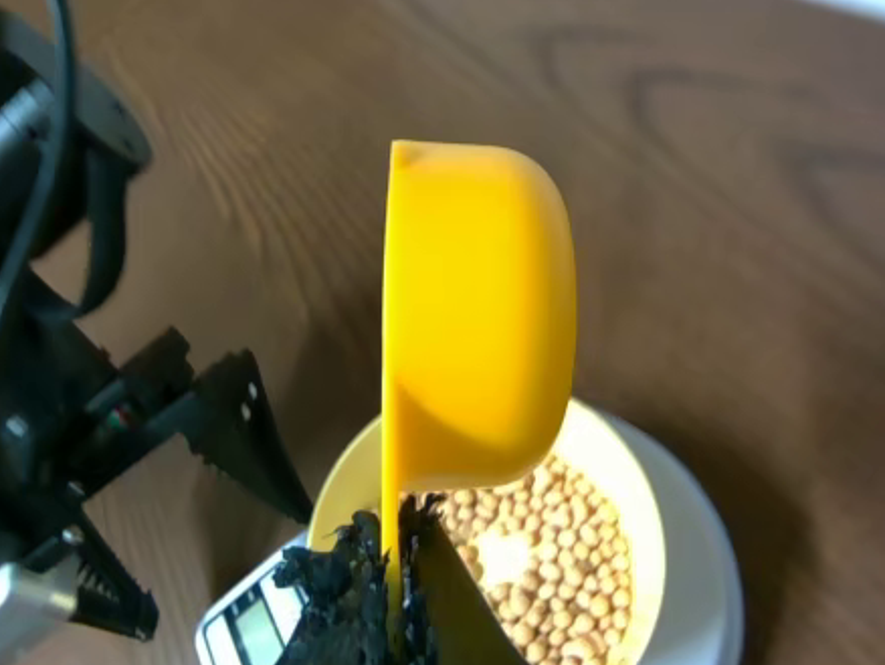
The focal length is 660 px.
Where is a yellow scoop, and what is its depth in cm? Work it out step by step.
Pixel: (479, 273)
Edges: (384, 378), (570, 381)
Span in pixels = √((570 - 384)² + (381 - 378)²) = 186 px
Actual span ≈ 2.8 cm
Distance from the camera = focal length × actual span / span in pixels = 660 × 2.8 / 186 = 9.9 cm
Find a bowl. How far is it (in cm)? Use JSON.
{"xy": [591, 447], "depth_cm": 22.2}
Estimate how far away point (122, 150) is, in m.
0.228
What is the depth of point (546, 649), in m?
0.218
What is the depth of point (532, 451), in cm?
9.6
